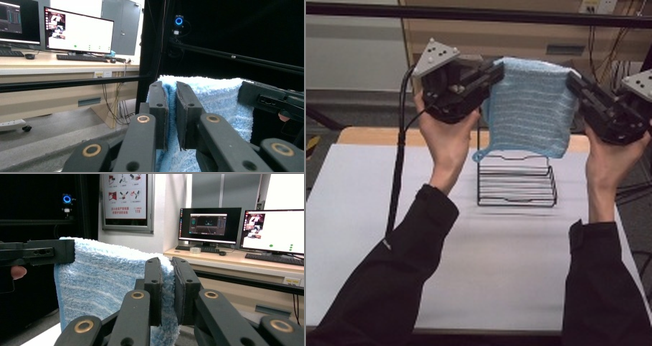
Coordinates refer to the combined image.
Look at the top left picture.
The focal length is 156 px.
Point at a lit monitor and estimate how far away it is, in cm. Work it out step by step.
Position in the image: (77, 30)
Edge pixels: (76, 50), (79, 13)
Size in pixels = √((79 - 76)² + (50 - 13)²) = 37 px
True size ≈ 33.9 cm
Distance from the camera = focal length · true size / size in pixels = 156 · 33.9 / 37 = 142.9 cm
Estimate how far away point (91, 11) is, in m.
3.299
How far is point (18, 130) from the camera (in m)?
1.468
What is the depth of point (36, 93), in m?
1.158
